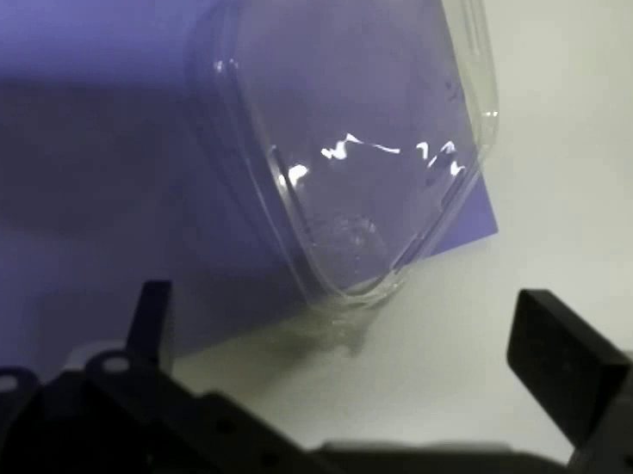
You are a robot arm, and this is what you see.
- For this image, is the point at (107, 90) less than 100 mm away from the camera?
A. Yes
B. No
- B
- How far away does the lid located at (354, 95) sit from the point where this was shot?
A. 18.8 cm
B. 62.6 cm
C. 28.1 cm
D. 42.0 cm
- C
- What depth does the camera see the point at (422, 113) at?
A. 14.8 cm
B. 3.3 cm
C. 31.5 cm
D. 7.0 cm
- C
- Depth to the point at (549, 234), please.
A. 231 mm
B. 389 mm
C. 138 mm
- B
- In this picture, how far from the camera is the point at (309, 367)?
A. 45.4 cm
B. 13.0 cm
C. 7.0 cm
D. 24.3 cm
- D
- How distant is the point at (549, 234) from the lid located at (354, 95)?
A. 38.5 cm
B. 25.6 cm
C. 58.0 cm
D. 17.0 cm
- D
